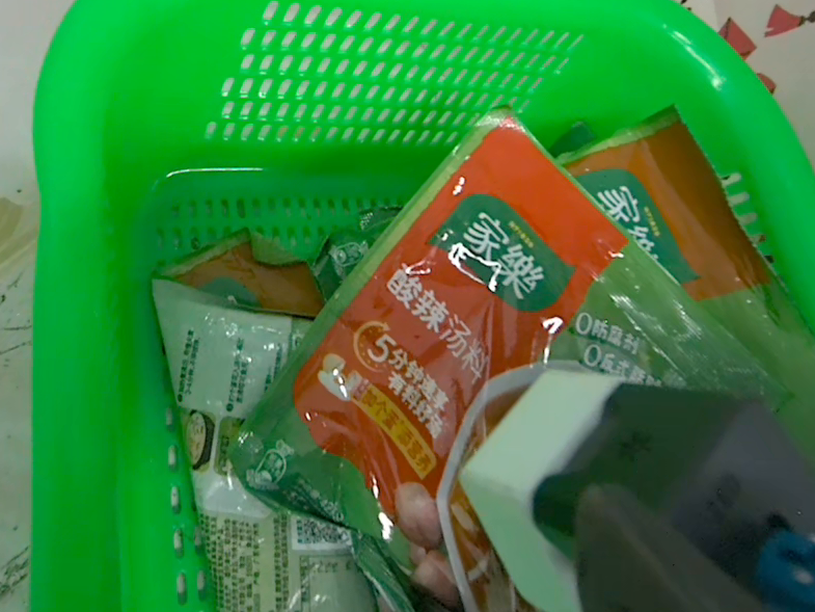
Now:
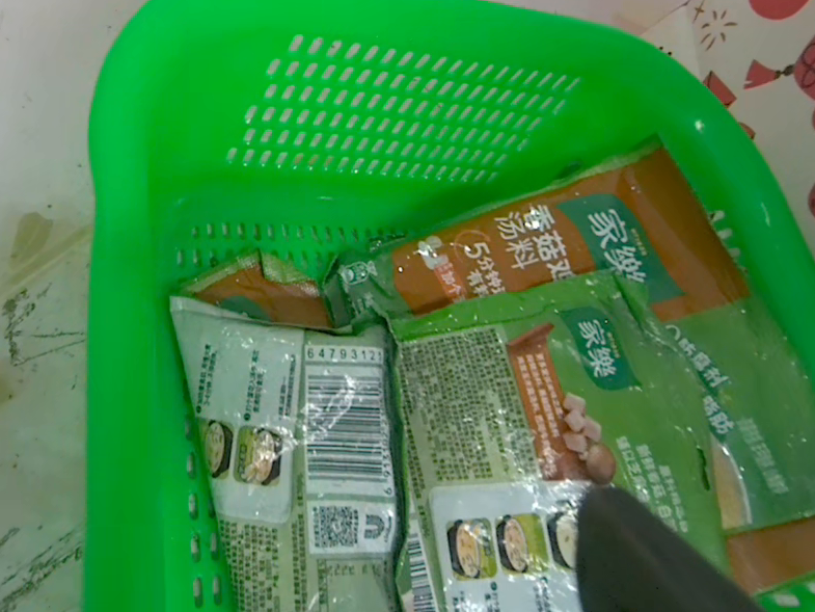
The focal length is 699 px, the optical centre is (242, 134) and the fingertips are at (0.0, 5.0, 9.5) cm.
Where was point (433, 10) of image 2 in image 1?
out of view
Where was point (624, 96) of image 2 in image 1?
[634, 53]
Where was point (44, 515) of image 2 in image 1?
[19, 515]
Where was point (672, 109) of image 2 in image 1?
[688, 69]
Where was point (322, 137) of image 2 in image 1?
[306, 108]
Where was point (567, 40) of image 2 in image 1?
out of view
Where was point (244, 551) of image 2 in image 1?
[224, 546]
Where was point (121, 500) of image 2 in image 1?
[66, 503]
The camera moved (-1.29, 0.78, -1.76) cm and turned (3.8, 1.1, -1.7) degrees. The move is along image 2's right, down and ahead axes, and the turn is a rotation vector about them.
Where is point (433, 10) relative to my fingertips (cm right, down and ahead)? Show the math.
Same point in image 1: out of view, so can't triangulate
Depth ≈ 24.7 cm
Right of the camera ≈ 6.8 cm
Down from the camera ≈ -4.1 cm
Offset = (right, down, depth) - fingertips = (6.8, -4.1, 24.7) - (0.0, 5.0, 9.5) = (6.8, -9.1, 15.2) cm
Is that point where the fingertips would close? no
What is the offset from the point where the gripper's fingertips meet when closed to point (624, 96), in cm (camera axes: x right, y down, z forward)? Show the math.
Same point in image 1: (634, 53)
Lens distortion: small, but non-square pixels can throw off triangulation
Depth ≈ 28.3 cm
Right of the camera = (x - centre x) · depth / focal length = (624 - 242) · 28.3 / 699 = 15.5 cm
Down from the camera = (y - centre y) · depth / focal length = (96 - 134) · 28.3 / 699 = -1.5 cm
Offset = (right, down, depth) - fingertips = (15.5, -1.5, 28.3) - (0.0, 5.0, 9.5) = (15.5, -6.5, 18.8) cm
Is that point where the fingertips would close? no
